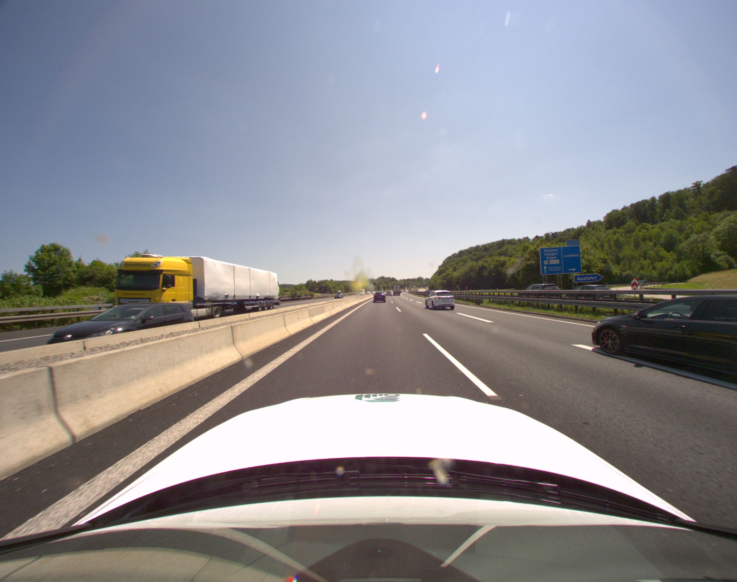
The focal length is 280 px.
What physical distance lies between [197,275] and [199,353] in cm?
1452

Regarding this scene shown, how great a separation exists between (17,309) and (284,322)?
53.6 ft

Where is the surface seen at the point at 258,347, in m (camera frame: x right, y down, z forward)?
(-3.03, 1.50, 7.22)

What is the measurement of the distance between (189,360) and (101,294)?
54573 millimetres

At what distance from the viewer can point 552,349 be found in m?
6.99

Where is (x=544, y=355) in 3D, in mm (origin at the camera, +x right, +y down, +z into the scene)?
(3931, 1510, 6339)

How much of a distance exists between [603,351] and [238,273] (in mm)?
22652

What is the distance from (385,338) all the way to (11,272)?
52.5 metres

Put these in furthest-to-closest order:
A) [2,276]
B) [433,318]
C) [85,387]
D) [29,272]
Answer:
[29,272], [2,276], [433,318], [85,387]

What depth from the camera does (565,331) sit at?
394 inches

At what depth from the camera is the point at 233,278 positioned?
69.6 ft

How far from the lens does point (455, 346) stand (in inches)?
294

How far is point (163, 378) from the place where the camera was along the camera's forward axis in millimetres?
4194

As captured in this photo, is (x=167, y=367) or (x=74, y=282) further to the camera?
(x=74, y=282)

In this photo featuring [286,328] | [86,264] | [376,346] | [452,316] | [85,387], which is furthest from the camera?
[86,264]

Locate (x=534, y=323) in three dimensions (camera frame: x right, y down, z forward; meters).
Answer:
(7.34, 1.54, 12.54)

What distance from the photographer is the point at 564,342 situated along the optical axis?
7817 millimetres

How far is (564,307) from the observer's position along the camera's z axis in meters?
17.3

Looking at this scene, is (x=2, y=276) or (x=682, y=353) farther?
(x=2, y=276)

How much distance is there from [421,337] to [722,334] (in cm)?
624

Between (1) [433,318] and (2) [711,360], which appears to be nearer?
(2) [711,360]

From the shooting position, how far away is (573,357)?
6184 millimetres

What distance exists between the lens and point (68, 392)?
2.98 meters
